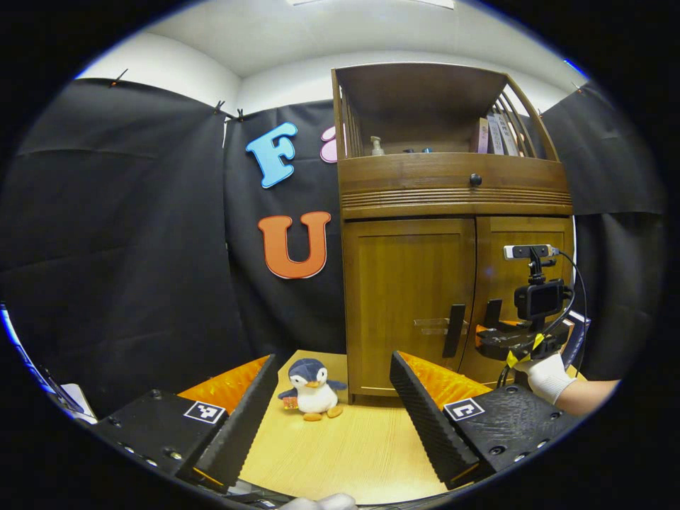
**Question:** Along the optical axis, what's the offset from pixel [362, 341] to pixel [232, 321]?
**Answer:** Pixel [232, 321] is 371 mm farther back.

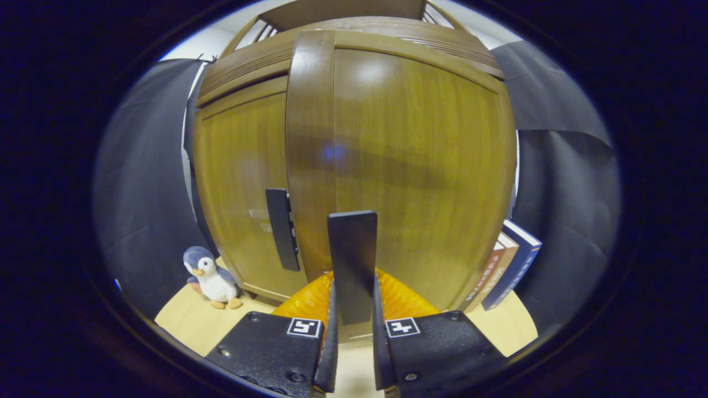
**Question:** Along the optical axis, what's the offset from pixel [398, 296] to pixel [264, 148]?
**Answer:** Pixel [264, 148] is 107 mm farther back.

